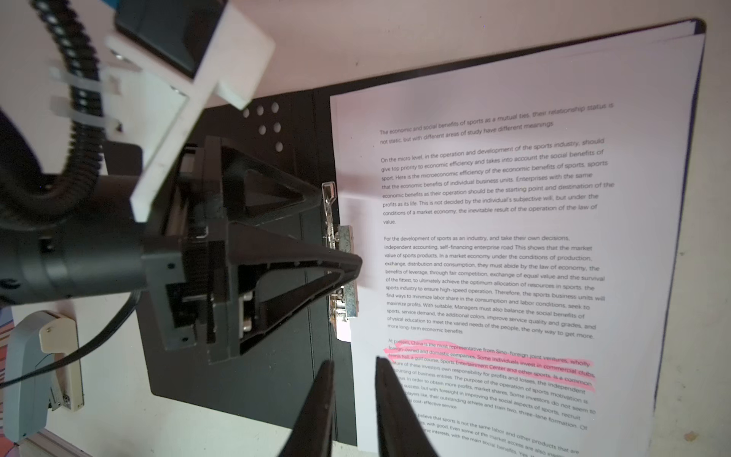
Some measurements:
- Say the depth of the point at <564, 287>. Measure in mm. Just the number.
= 176
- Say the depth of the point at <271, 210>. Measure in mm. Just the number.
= 204
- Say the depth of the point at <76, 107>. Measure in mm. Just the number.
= 95
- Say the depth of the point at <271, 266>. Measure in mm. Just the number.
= 133
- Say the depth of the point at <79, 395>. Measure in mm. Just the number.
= 372
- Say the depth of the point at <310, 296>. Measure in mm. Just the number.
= 157
